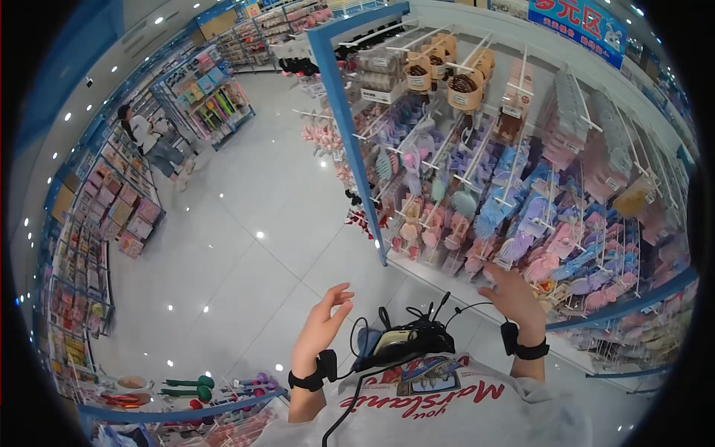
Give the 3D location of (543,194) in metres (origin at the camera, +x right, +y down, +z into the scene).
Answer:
(0.445, -0.053, 0.411)

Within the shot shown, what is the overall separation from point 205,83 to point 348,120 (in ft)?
8.943

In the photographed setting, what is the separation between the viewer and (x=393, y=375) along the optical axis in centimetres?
35.9

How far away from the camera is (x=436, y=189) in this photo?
0.672 m

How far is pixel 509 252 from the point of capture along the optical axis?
0.584m

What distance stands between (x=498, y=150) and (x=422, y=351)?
57.1 cm

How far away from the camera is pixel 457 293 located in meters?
1.180

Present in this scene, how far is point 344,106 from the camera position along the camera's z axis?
1.606 feet

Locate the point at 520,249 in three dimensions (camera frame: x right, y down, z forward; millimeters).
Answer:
(479, 99, 540)

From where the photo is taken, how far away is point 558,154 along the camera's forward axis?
0.307 meters

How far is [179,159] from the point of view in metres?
2.129

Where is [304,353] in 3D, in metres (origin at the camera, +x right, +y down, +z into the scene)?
(-0.086, 0.223, 0.316)

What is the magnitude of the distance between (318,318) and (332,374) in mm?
140

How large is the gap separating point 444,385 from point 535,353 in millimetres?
182

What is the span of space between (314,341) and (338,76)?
520 millimetres

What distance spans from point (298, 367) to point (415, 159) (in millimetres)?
564

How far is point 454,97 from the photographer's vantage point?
0.352 meters

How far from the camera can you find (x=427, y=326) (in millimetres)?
468
